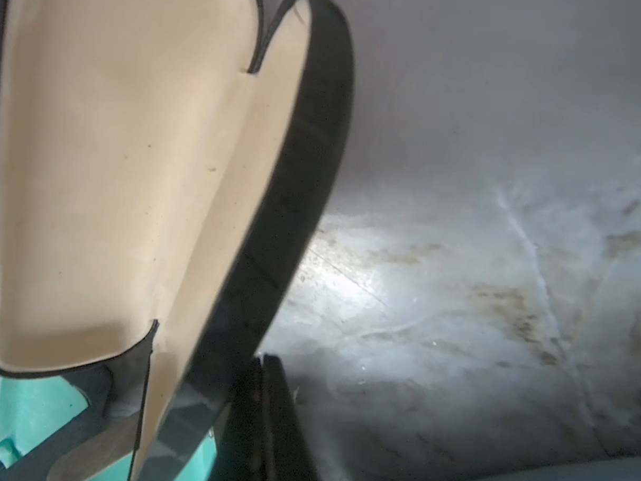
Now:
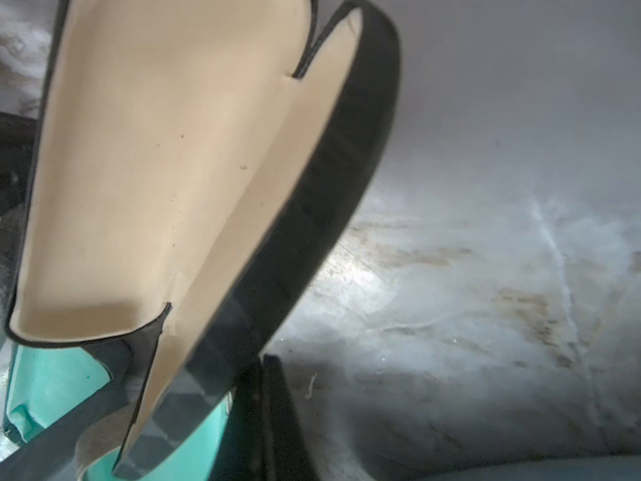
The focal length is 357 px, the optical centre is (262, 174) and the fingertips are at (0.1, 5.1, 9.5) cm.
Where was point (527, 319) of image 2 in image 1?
[505, 315]
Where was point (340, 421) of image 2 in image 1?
[327, 438]
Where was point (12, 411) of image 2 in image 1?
out of view
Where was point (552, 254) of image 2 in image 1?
[523, 244]
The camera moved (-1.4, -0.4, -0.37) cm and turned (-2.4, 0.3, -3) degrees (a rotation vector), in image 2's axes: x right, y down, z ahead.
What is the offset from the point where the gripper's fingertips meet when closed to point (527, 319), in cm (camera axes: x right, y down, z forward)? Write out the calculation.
In image 1: (505, 315)
Lens distortion: small
Corrected for the turn = (505, 315) rotated by (2.4, -0.3, 3) degrees = (491, 310)
Parallax in x = 491 - 527 = -36 px
Pixels from centre = 491 - 262 = 229 px
Depth = (focal length * move right - pixels from centre * move ahead) / parallax = (357 * (-1.4) - 229 * (-0.37)) / (-36) = (-499.8 - (-84.73)) / (-36) = -415.07 / (-36) = 11.5 cm
Right of the camera ~ 8.5 cm
Down from the camera ~ 4.4 cm
From the fingertips = (right, down, depth) - fingertips = (8.5, 4.4, 11.5) - (0.1, 5.1, 9.5) = (8.4, -0.7, 2.0) cm
Between the fingers? no
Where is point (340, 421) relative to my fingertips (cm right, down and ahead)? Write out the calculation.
In image 1: (327, 438)
Lens distortion: small
Corrected for the turn = (327, 438) rotated by (2.4, -0.3, 3) degrees = (310, 418)
Parallax in x = 310 - 340 = -30 px
Pixels from centre = 310 - 262 = 48 px
Depth = (focal length * move right - pixels from centre * move ahead) / parallax = (357 * (-1.4) - 48 * (-0.37)) / (-30) = (-499.8 - (-17.76)) / (-30) = -482.04 / (-30) = 16.1 cm
Right of the camera ~ 3.5 cm
Down from the camera ~ 10.4 cm
From the fingertips = (right, down, depth) - fingertips = (3.5, 10.4, 16.1) - (0.1, 5.1, 9.5) = (3.4, 5.3, 6.6) cm
Between the fingers? no
